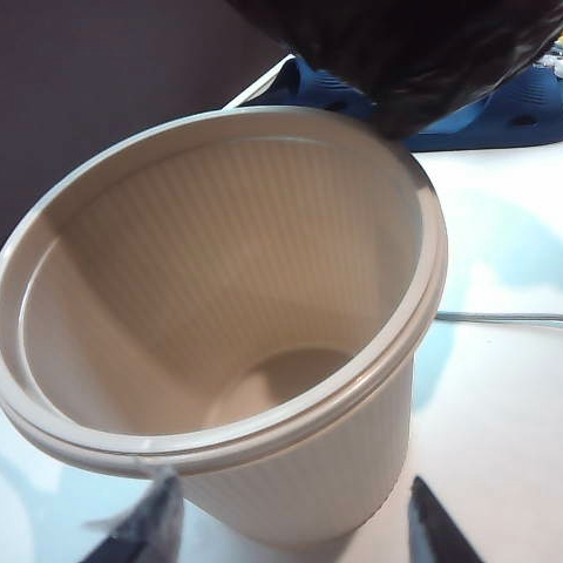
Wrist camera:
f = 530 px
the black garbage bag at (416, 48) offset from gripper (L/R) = right: 4.3 centimeters
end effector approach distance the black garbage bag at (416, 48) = 22.5 centimeters
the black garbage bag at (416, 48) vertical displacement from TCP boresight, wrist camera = up: 5.2 centimeters
